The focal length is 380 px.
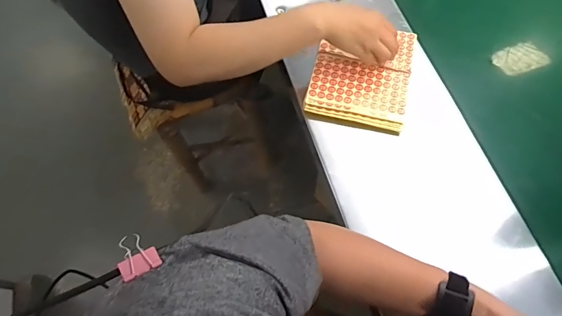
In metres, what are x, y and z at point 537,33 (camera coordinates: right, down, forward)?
(0.941, -0.455, 1.413)

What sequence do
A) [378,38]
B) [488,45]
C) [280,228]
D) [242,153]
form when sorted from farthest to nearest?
[488,45] → [242,153] → [378,38] → [280,228]

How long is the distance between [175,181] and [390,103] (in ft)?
3.260

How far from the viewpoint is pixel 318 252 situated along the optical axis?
1.415 ft

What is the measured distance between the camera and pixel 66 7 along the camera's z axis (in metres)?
0.664

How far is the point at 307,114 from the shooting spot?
0.612 metres

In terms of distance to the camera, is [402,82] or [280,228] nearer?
[280,228]

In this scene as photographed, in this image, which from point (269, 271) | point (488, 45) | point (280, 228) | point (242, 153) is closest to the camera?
point (269, 271)

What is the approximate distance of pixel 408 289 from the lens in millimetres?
422

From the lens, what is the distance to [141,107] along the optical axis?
957 mm

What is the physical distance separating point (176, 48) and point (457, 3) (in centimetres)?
158.8

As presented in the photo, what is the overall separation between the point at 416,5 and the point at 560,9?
687mm

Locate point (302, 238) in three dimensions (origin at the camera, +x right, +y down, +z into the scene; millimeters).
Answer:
(23, 86, 408)

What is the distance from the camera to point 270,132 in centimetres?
137.1

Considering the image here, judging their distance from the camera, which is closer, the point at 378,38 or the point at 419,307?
the point at 419,307

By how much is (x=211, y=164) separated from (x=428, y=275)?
1048 mm

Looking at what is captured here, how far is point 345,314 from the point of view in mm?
567

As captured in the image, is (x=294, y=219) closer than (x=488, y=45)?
Yes

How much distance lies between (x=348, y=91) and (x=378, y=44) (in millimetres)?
84

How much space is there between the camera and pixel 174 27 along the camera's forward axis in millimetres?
533

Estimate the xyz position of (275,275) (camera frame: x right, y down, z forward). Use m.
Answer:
(-0.004, 0.092, 0.301)

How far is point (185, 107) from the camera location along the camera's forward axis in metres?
0.915

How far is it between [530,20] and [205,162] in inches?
52.22
